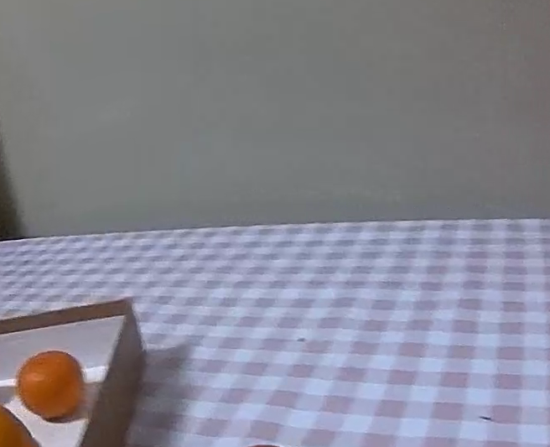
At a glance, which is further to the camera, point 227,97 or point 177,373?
point 227,97

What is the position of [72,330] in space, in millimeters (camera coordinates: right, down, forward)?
(-130, 66, 382)

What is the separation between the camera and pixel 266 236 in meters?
0.592

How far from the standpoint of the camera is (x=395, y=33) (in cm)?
55.7

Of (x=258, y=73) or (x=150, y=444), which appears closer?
(x=150, y=444)

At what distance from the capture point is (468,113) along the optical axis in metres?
0.555

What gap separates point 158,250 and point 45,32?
321 mm

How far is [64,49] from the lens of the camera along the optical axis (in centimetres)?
69.6

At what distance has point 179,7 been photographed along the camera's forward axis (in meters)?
0.628

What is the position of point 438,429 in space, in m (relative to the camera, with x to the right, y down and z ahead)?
(0.080, 0.097, 0.281)

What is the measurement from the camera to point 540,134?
1.749ft

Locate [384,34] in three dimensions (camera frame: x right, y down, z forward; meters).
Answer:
(0.101, -0.178, 0.561)

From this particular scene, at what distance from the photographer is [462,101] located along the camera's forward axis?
1.813 ft

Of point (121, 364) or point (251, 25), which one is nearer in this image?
point (121, 364)

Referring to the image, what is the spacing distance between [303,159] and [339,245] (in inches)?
5.02

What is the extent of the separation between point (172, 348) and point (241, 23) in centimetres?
35.1

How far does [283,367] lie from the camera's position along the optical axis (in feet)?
1.186

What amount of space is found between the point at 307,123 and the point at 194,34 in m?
0.151

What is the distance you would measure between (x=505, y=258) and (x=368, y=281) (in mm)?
108

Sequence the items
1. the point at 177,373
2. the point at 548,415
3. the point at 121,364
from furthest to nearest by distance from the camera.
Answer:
the point at 177,373
the point at 121,364
the point at 548,415

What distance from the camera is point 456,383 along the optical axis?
315 millimetres

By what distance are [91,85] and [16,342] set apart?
0.400 meters

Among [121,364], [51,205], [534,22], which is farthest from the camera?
[51,205]
